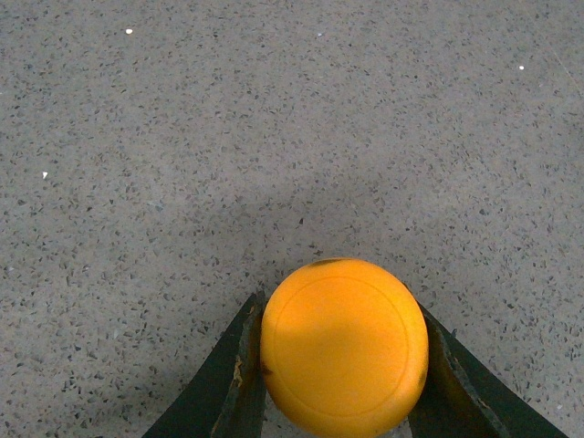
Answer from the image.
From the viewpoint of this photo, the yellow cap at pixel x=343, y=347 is 0.077 m away.
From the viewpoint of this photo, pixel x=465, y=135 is 0.193 m away.
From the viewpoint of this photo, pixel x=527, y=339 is 0.155 m away.
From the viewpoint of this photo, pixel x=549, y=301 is 0.163 m away.
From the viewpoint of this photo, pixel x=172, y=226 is 0.155 m away.
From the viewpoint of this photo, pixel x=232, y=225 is 0.158 m away.
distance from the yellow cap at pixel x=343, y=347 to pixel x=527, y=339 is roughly 0.122 m
